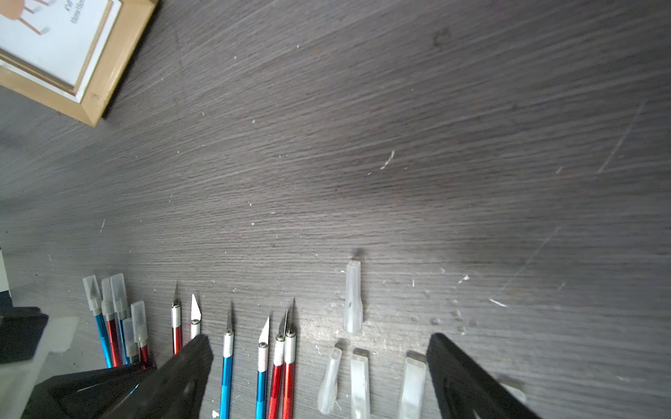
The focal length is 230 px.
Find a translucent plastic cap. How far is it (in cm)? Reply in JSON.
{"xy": [138, 316], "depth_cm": 26.7}
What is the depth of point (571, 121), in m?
0.10
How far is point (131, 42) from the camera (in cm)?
20.4
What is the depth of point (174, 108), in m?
0.21
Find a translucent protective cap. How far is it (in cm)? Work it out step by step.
Location: (352, 315)
Edge pixels: (352, 333), (355, 260)
Size in the image = √((355 − 352)² + (333 − 260)²) = 73 px
Physical size ≈ 4.3 cm
Depth = focal length × physical size ÷ size in the image = 230 × 4.3 ÷ 73 = 13.5 cm
